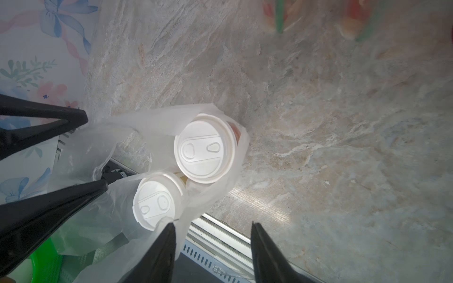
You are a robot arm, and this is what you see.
If the gripper moves 6.7 inches in the direction it points, is it still short of the white lid at (205, 143), or not?
No.
Would you say the white lid at (205, 143) is left or right of the gripper? Tell me briefly.
Left, judging by the image.
